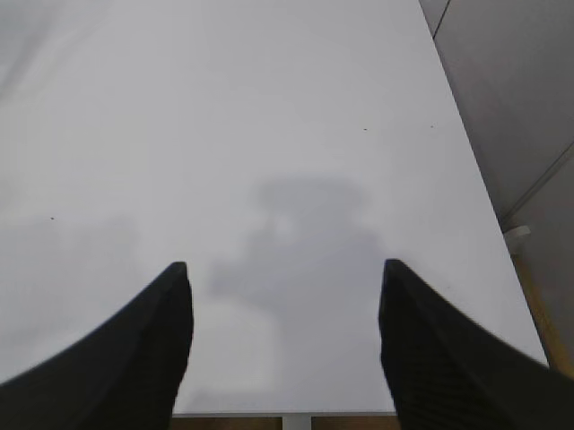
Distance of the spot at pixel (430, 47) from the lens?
57.5 cm
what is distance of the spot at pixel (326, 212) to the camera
41.2 cm
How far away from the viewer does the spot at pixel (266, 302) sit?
35.7 cm
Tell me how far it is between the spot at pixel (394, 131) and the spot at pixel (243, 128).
16.4 cm
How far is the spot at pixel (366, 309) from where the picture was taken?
36.1 cm
